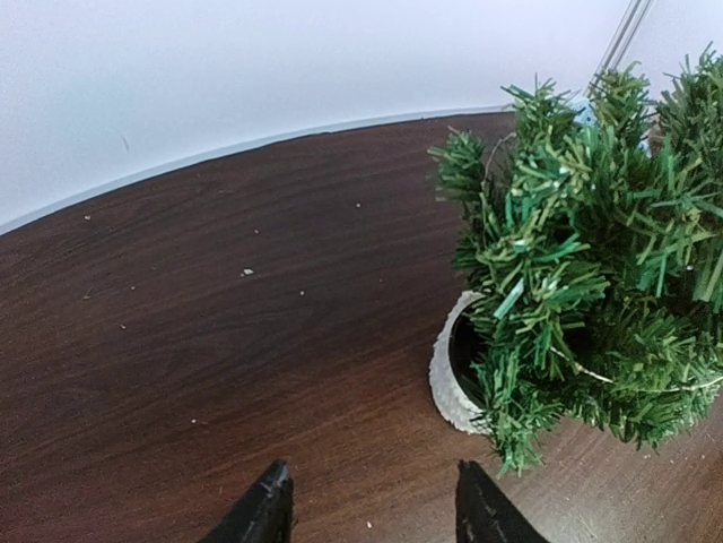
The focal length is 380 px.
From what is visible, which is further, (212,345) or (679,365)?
(212,345)

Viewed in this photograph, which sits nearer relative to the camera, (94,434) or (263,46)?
(94,434)

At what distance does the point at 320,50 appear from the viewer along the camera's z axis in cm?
39.5

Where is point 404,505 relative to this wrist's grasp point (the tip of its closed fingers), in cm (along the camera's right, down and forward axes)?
(2.4, 11.1, 15.5)

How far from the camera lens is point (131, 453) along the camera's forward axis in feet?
0.765

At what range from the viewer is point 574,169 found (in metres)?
0.115

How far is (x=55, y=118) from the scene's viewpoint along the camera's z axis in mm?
288

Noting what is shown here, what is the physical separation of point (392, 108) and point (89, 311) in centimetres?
47.1

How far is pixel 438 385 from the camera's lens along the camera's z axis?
0.273 metres

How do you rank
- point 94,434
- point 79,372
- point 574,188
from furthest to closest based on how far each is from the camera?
point 79,372
point 94,434
point 574,188

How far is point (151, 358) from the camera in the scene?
0.278 m

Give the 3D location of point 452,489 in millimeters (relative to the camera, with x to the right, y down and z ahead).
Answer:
(62, 158, 259)

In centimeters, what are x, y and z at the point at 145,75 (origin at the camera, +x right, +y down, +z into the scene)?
(-24.1, -22.1, 31.5)

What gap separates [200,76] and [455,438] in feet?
1.451

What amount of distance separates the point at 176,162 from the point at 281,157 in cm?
13.1

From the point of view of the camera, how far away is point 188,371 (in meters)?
0.278

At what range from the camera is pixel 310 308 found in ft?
1.073

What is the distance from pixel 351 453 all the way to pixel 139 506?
0.559 ft

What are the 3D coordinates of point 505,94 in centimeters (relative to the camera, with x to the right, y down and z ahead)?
(24.0, -33.6, 59.6)

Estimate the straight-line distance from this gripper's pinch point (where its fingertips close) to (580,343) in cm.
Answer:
9.0

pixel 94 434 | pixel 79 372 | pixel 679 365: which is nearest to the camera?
pixel 679 365

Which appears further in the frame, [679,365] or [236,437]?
[236,437]

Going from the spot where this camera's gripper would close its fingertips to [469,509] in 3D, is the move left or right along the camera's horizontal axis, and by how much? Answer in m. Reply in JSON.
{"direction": "right", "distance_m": 0.022}

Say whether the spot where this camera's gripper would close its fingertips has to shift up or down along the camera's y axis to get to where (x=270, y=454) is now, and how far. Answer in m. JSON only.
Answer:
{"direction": "down", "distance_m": 0.073}

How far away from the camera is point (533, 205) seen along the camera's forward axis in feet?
0.387

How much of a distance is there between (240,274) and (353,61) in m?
0.305

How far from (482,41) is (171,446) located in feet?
2.062
